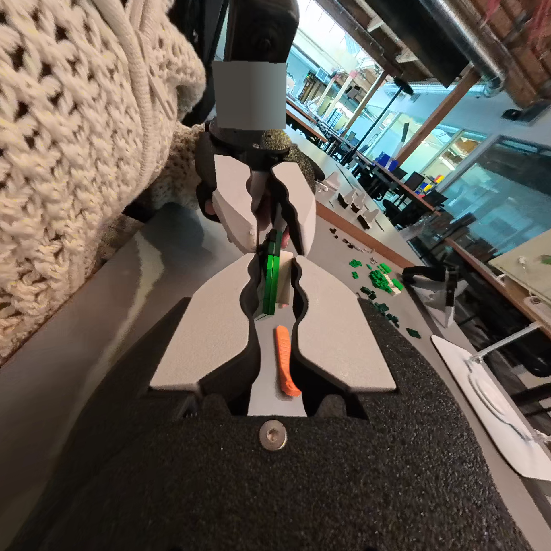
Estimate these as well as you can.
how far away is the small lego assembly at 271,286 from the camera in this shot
12.0 centimetres

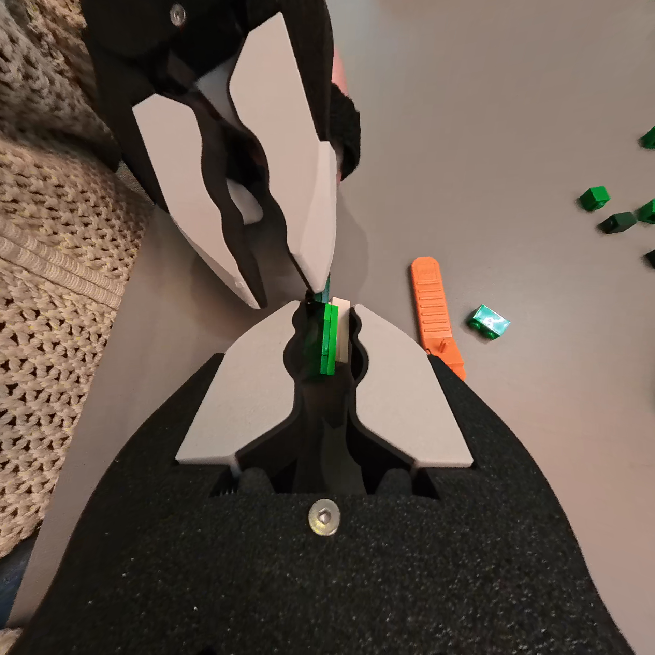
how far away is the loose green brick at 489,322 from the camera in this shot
14.0 centimetres

